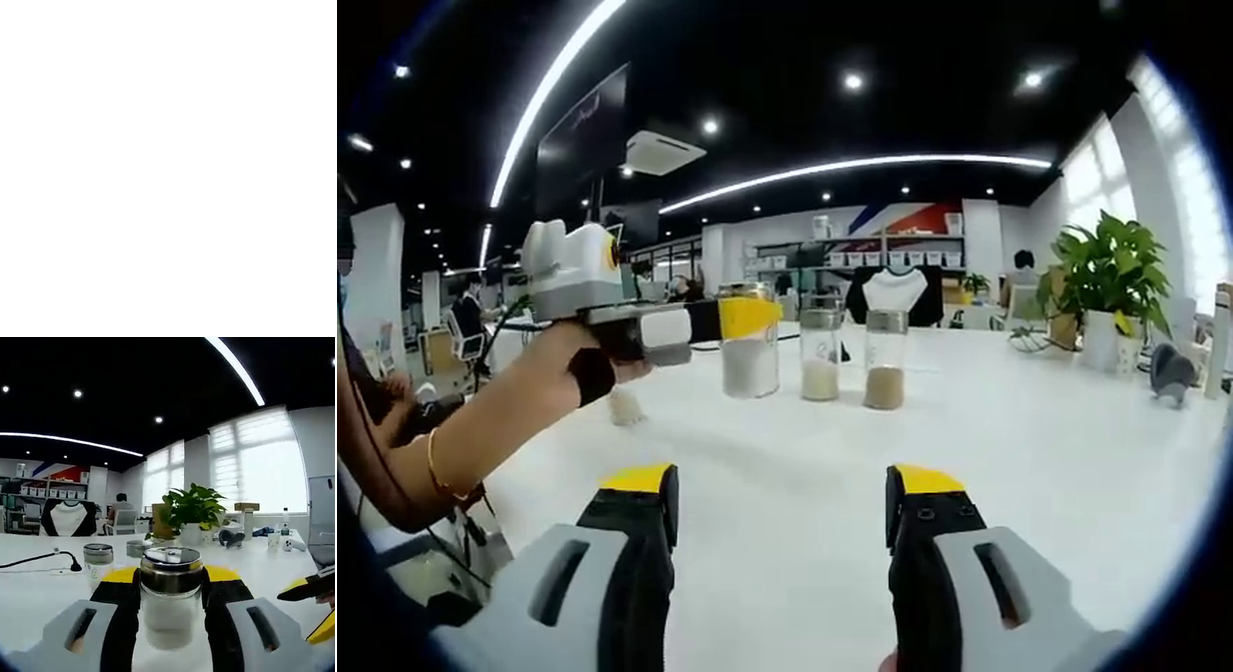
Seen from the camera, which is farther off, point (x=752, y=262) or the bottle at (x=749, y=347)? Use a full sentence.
Depth comparison of point (x=752, y=262) and the bottle at (x=749, y=347): the farther is point (x=752, y=262).

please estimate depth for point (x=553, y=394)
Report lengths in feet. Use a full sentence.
Seen from the camera, point (x=553, y=394) lies at a depth of 0.5 feet.

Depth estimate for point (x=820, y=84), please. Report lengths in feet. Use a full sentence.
From where the picture was taken, point (x=820, y=84) is about 6.7 feet away.

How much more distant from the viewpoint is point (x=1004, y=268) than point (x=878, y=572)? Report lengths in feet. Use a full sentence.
Along the viewing axis, point (x=1004, y=268) lies beyond point (x=878, y=572) by 11.9 feet.

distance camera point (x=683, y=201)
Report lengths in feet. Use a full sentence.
Point (x=683, y=201) is at a depth of 15.5 feet.

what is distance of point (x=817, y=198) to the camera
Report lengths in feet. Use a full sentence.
The camera sees point (x=817, y=198) at a depth of 17.0 feet.

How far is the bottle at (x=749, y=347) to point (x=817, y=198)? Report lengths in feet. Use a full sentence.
The distance from the bottle at (x=749, y=347) to point (x=817, y=198) is 18.5 feet.

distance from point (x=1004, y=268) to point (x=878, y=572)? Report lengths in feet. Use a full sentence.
Going straight from point (x=1004, y=268) to point (x=878, y=572) covers 17.2 feet.

